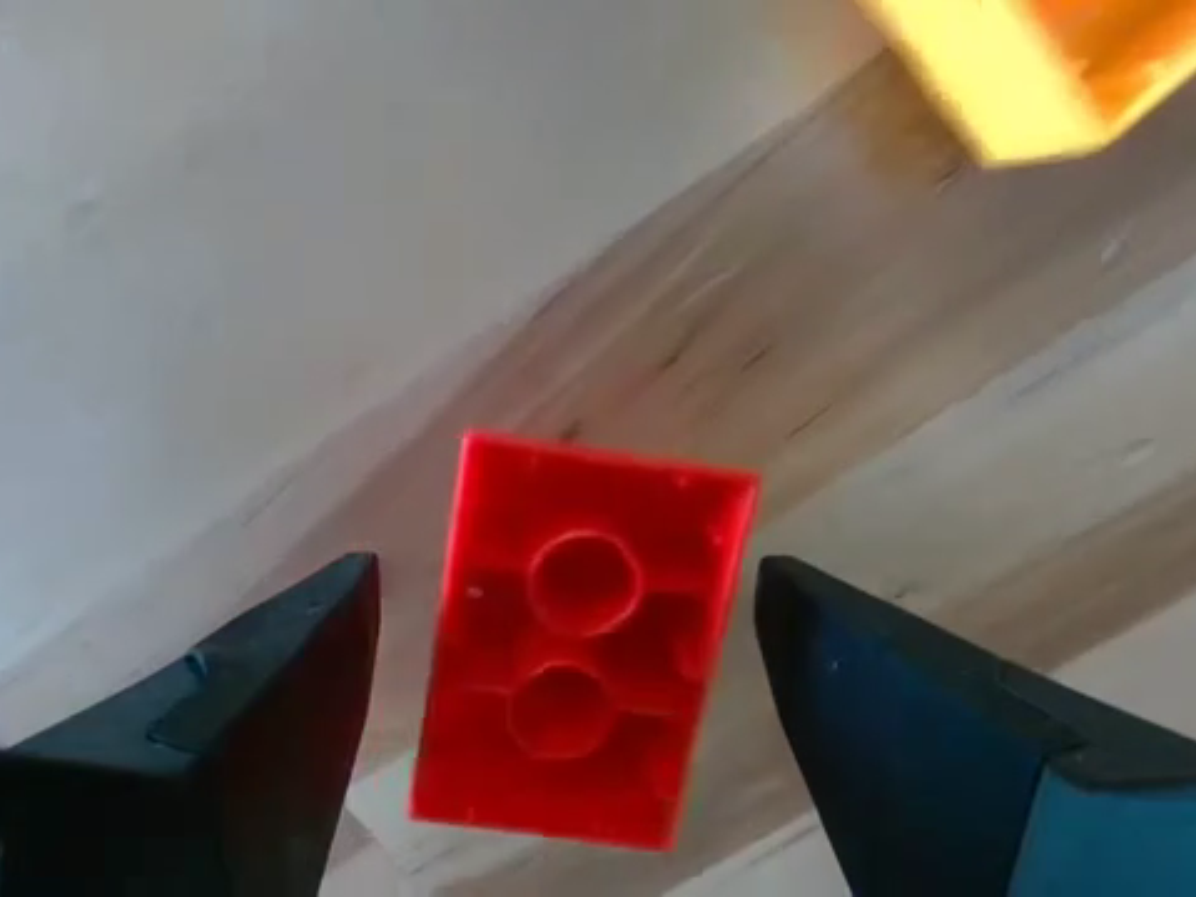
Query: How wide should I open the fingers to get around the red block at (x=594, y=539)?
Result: Around 3.2 centimetres.
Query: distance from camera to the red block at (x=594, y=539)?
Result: Around 9.1 centimetres.
